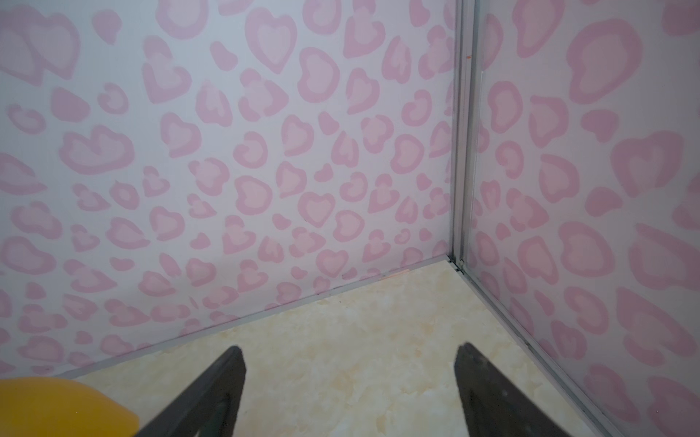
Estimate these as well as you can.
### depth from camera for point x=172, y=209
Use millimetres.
436 mm or so.

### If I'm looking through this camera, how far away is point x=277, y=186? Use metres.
Its depth is about 0.455 m.

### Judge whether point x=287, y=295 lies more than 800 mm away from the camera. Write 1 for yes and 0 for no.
0

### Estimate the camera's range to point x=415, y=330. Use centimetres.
Maybe 43.7 cm.

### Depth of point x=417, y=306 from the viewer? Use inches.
Maybe 18.8 in.

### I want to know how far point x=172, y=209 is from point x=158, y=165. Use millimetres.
Best guess: 74 mm.

